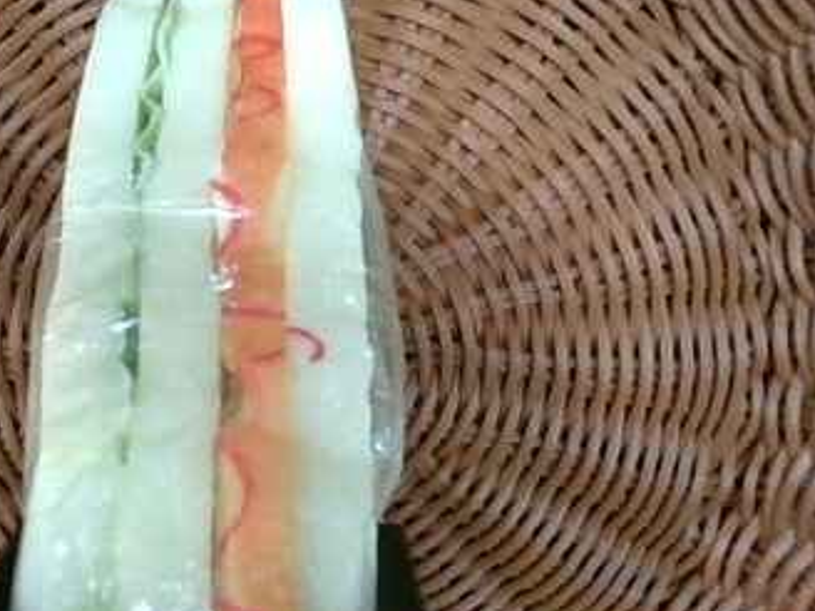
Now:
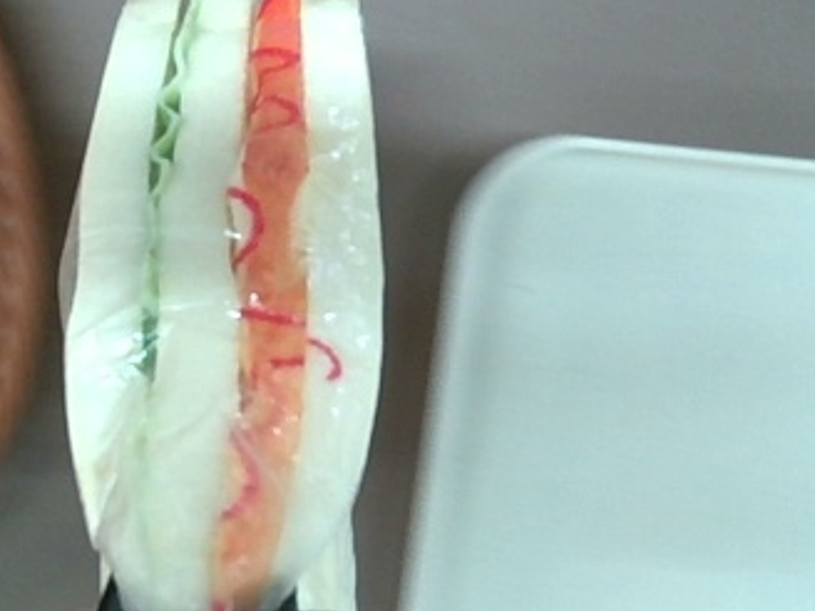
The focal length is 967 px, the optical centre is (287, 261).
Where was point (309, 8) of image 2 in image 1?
moved
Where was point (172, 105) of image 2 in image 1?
moved
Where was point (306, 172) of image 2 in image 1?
moved
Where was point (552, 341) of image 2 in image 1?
out of view
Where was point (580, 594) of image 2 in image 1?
out of view
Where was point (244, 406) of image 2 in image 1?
moved
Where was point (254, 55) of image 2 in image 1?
moved
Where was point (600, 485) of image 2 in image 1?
out of view
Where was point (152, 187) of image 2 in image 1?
moved
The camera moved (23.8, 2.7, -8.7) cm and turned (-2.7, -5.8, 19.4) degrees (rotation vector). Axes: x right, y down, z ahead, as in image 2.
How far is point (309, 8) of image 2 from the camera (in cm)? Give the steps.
Match in image 1: it moved, so can't triangulate
Estimated depth ≈ 18.3 cm
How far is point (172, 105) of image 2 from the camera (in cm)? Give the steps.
Match in image 1: it moved, so can't triangulate
Estimated depth ≈ 17.4 cm
